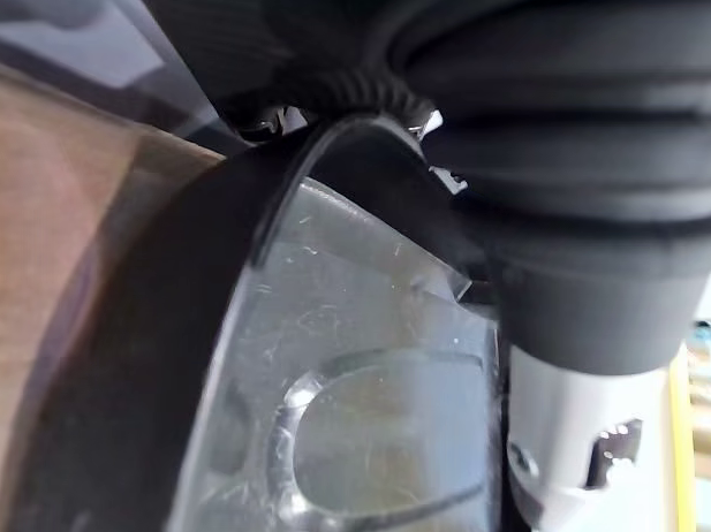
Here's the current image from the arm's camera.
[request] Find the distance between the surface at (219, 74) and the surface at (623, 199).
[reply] 0.076 metres
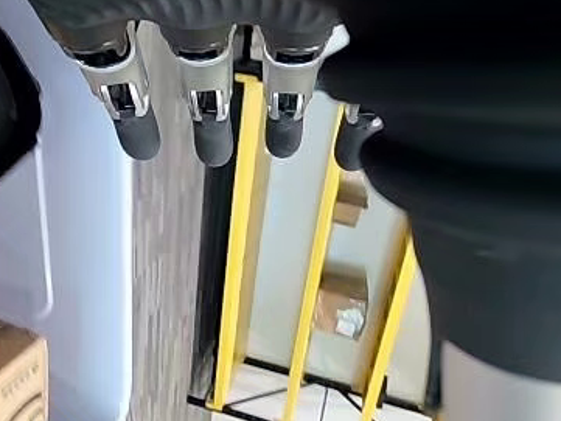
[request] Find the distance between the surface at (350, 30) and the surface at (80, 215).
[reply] 0.348 metres
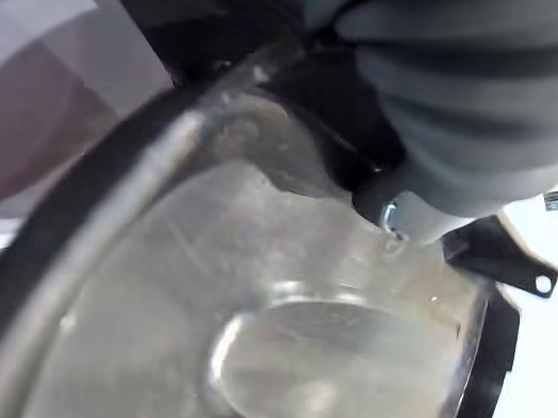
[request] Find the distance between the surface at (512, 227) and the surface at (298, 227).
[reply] 0.088 metres
